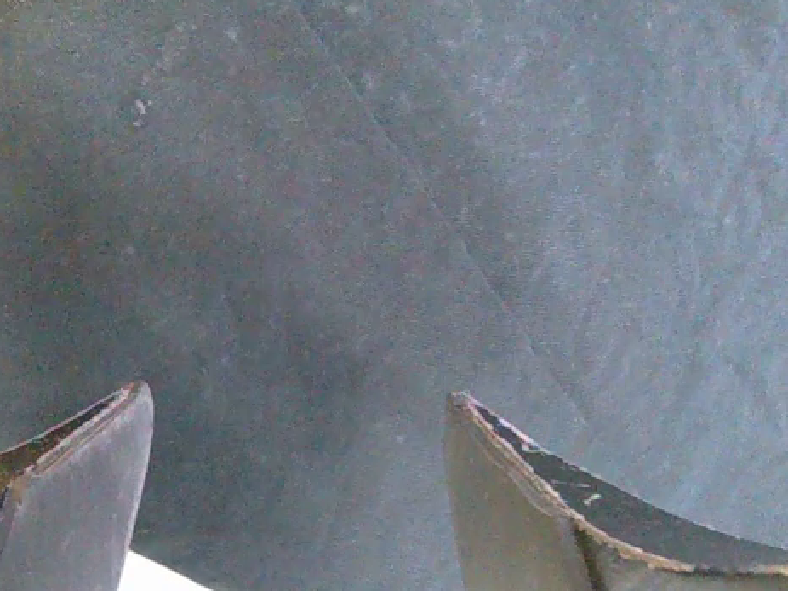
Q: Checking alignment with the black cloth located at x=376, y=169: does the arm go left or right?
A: right
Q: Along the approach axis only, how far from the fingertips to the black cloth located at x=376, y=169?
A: 7.0 centimetres
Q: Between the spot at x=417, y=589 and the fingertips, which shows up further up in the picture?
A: the fingertips
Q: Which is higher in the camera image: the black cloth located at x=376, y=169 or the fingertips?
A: the black cloth located at x=376, y=169
